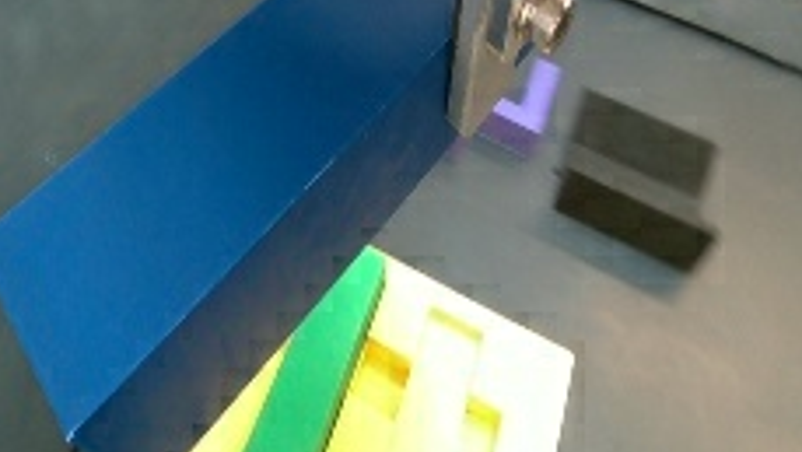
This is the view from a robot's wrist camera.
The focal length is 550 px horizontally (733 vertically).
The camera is 16.1 in above the table.
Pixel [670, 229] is 1.4 in above the table.
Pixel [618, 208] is 1.3 in above the table.
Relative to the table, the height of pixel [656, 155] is 0.7 in.
